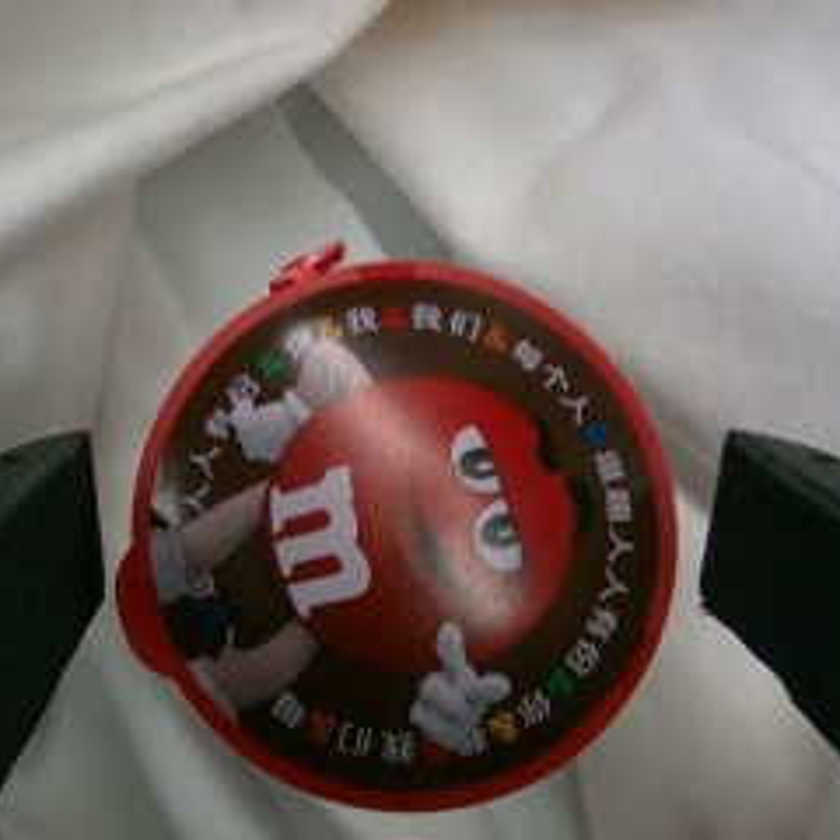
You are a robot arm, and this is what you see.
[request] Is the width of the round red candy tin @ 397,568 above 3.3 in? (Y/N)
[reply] N
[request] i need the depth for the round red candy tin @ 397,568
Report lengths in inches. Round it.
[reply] 3
